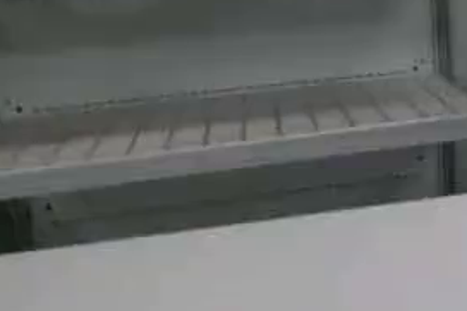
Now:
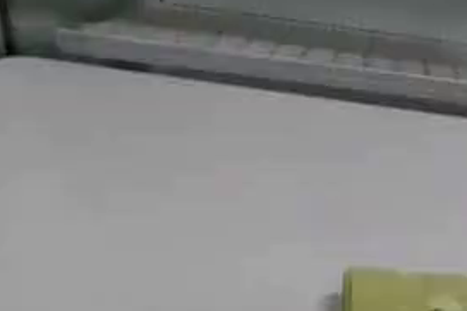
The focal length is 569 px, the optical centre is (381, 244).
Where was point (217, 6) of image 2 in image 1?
[86, 99]
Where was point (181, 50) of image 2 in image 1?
[55, 171]
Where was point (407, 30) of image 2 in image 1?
[309, 74]
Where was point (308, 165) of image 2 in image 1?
out of view
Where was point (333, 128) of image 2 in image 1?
[296, 273]
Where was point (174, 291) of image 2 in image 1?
out of view
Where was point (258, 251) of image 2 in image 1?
out of view
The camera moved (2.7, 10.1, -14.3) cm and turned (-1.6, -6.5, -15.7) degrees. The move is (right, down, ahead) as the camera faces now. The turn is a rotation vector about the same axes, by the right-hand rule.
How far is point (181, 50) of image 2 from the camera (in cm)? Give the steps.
Match in image 1: (55, 171)
Lens distortion: small
With the camera's turn undone = (55, 171) rotated by (1.6, 6.5, 15.7) degrees = (165, 86)
Parallax in y = 86 − 50 = 36 px
Pixels from centre = 86 − 244 = -158 px
Depth = (focal length × move down − pixels from centre × move ahead) ÷ parallax = (569 × 10.1 − (-158) × (-14.3)) ÷ 36 = (5746.9 − 2259.4) ÷ 36 = 3487.5 ÷ 36 = 96.9 cm
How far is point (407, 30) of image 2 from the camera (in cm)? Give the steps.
Match in image 1: (309, 74)
Lens distortion: small
With the camera's turn undone = (309, 74) rotated by (1.6, 6.5, 15.7) degrees = (424, 53)
Parallax in y = 53 − 30 = 23 px
Pixels from centre = 53 − 244 = -191 px
Depth = (focal length × move down − pixels from centre × move ahead) ÷ parallax = (569 × 10.1 − (-191) × (-14.3)) ÷ 23 = (5746.9 − 2731.3) ÷ 23 = 3015.6 ÷ 23 = 131.1 cm
